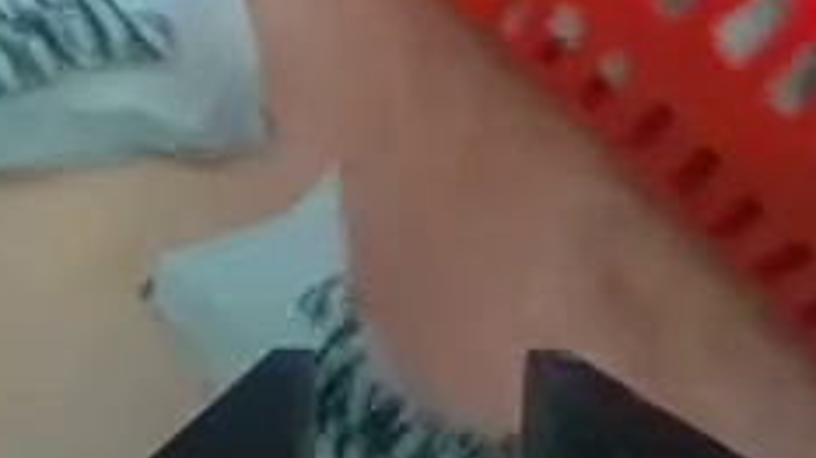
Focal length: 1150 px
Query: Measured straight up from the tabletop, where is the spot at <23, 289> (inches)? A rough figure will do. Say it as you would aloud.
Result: zero inches
